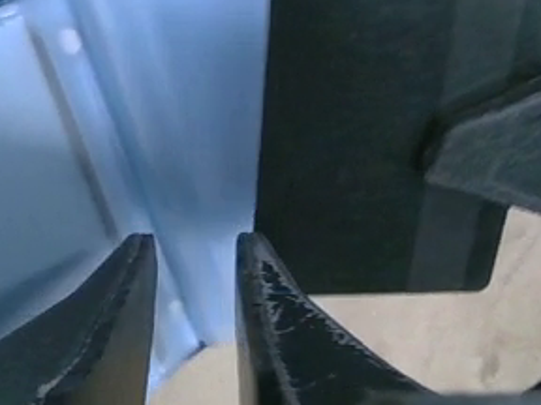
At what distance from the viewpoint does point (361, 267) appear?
6.66 inches

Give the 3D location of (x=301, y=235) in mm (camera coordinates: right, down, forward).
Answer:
(7, 7, 164)

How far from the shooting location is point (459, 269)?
17.1 centimetres

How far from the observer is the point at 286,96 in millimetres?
147

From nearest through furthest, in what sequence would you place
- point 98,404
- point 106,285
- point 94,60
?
point 98,404, point 106,285, point 94,60

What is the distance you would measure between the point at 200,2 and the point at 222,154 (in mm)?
36

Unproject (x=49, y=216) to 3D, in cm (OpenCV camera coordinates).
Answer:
(-4.5, 0.3, 14.7)

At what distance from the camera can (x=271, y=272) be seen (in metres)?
0.119

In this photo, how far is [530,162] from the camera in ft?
0.464

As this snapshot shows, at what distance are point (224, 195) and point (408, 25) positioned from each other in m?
0.061

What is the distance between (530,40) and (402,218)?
0.046 m

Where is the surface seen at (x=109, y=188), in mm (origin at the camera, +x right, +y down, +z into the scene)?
(-34, -3, 154)

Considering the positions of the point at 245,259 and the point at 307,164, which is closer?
the point at 245,259

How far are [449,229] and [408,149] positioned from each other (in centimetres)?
2.3

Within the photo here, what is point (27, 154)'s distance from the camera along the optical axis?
14.0 cm

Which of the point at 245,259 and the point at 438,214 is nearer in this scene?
the point at 245,259

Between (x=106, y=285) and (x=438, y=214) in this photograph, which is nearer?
(x=106, y=285)

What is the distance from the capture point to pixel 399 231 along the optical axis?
0.164 metres

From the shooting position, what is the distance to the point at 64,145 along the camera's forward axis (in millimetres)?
145

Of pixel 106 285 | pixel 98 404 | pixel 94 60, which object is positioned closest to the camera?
pixel 98 404

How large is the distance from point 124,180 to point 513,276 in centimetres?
19.0

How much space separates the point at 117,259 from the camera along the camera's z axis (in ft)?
0.412

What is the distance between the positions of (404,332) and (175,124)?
0.130 meters
